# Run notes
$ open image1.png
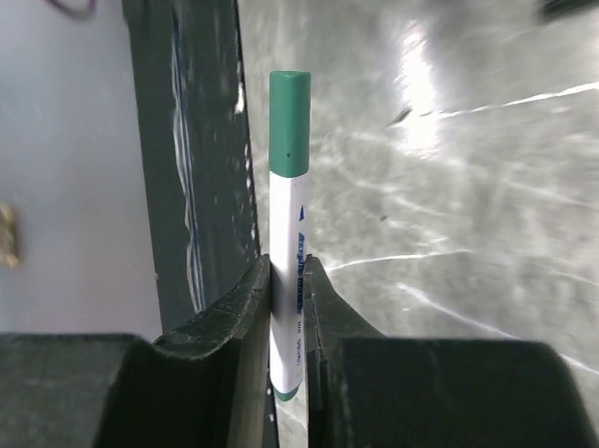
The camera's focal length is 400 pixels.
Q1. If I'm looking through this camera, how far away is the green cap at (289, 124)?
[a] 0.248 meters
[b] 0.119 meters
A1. b

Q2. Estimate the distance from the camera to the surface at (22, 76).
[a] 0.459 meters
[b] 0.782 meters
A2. a

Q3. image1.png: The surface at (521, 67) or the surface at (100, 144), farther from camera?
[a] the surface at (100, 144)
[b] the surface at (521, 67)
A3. a

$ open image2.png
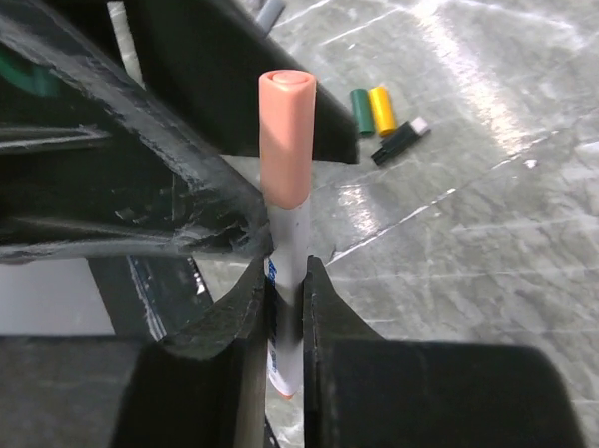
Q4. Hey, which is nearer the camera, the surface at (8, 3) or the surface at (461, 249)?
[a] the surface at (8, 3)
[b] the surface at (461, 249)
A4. a

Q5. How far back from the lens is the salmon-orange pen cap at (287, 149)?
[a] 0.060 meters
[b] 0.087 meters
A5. b

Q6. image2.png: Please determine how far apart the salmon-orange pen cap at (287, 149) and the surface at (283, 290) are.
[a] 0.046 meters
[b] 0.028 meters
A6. a

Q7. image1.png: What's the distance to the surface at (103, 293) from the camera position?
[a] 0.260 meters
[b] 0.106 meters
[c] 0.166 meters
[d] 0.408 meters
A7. d

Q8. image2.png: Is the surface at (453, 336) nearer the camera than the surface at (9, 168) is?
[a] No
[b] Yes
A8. a

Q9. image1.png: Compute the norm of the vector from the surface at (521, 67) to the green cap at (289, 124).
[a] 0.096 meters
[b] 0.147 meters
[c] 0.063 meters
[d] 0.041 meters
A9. b

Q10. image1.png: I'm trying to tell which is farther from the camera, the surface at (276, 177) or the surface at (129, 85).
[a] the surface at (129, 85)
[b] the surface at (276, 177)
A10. a

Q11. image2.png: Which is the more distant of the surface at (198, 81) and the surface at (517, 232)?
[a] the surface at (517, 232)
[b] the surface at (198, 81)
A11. a

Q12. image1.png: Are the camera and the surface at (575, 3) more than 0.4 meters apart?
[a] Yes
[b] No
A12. b

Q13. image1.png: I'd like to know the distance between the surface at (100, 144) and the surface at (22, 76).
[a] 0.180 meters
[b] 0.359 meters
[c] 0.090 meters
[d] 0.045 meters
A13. a

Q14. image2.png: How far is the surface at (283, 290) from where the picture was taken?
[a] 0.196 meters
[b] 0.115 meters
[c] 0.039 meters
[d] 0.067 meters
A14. b

